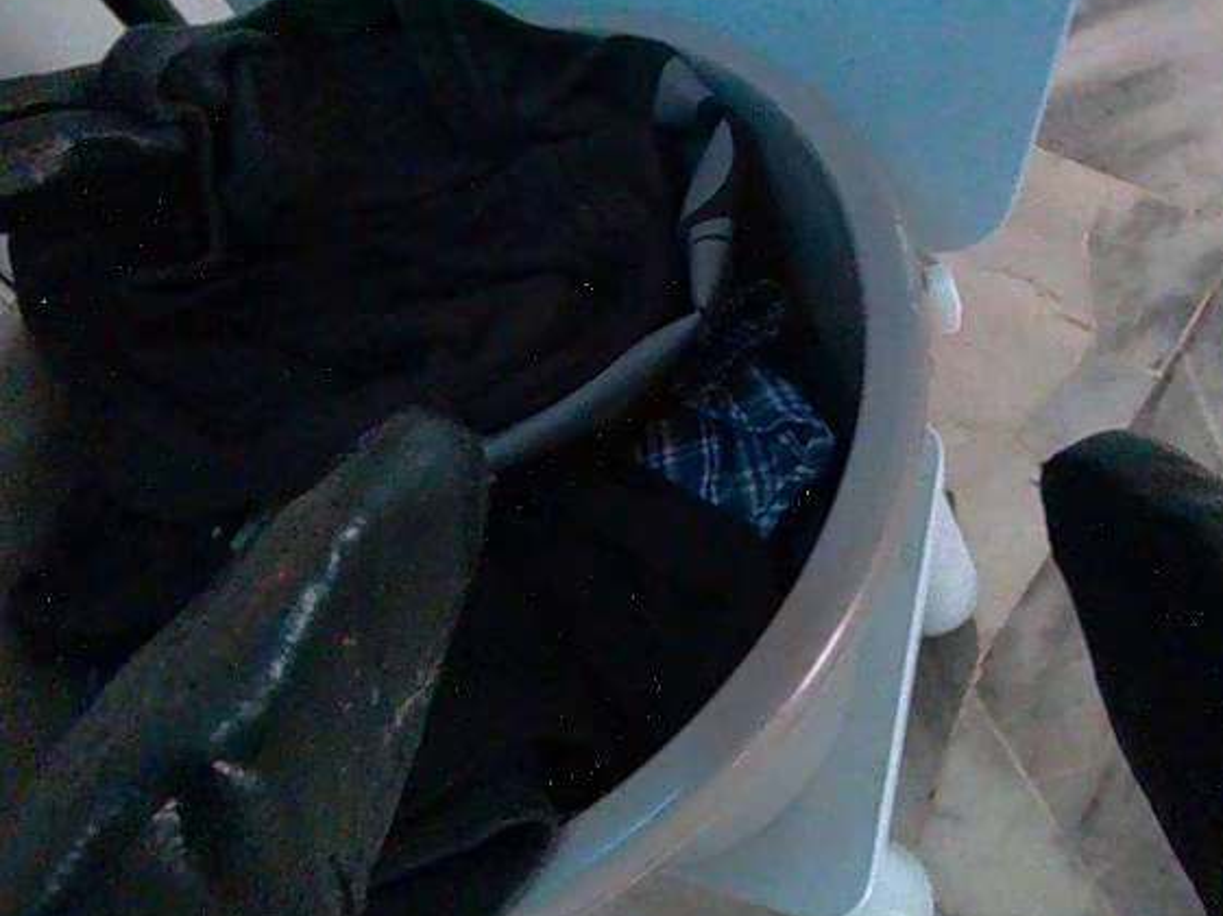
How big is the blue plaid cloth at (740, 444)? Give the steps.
Real size: about 4.7 cm
Edge pixels: (696, 494), (792, 387)
Size in pixels = sqrt((792 - 696)^2 + (494 - 387)^2) = 144 px
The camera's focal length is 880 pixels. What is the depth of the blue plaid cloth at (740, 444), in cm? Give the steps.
Distance from the camera = focal length * real size / size in pixels = 880 * 4.7 / 144 = 28.7 cm
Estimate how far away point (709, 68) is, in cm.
28.7
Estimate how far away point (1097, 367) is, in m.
0.831
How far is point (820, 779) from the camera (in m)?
0.438
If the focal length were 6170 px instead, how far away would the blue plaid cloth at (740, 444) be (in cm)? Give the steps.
Distance from the camera = focal length * real size / size in pixels = 6170 * 4.7 / 144 = 201.4 cm
